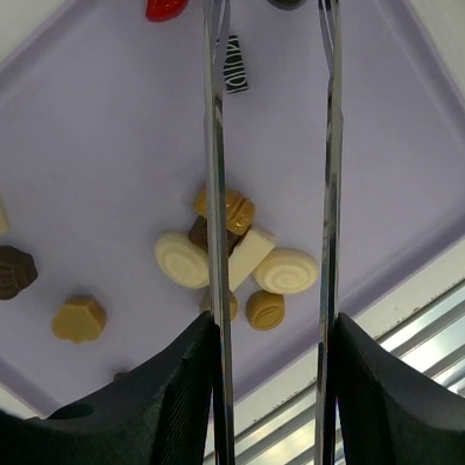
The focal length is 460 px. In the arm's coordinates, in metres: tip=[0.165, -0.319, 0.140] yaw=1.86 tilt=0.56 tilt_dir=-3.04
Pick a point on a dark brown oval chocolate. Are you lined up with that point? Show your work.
Dark brown oval chocolate: at (8, 267)
Spot straight below the gripper: (252, 241)
Gap right in the image ≈ -0.129 m
Gap up in the image ≈ -0.012 m
Image right, in the arm's axes = (cos(yaw), sin(yaw)) = (cos(1.86), sin(1.86)) = (-0.285, 0.958)
Image up, in the arm's axes = (-sin(yaw), cos(yaw)) = (-0.958, -0.285)
Move = gap right × image right + gap up × image up = -0.129 × (-0.285, 0.958) + (-0.012) × (-0.958, -0.285) = (0.048, -0.120) m
New position = tip + move = (0.165, -0.319) + (0.048, -0.120) = (0.213, -0.439) m
Length of the move = √(0.048² + (-0.120)²) = 0.129 m
Lined up (within 0.02 m)? 0.129 ≥ 0.02, so no
